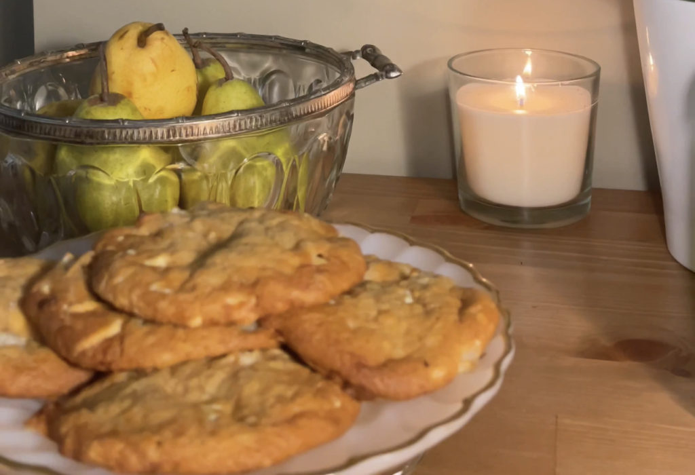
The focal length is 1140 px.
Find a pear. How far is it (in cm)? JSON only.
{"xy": [115, 168], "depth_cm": 55.4}
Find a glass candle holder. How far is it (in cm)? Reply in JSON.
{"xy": [523, 135], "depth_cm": 62.6}
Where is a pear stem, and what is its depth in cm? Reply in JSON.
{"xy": [104, 71], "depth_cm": 56.9}
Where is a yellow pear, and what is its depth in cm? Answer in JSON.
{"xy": [151, 70], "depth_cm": 58.2}
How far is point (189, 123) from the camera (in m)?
0.536
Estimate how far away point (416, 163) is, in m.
0.732
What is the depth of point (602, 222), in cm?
66.3
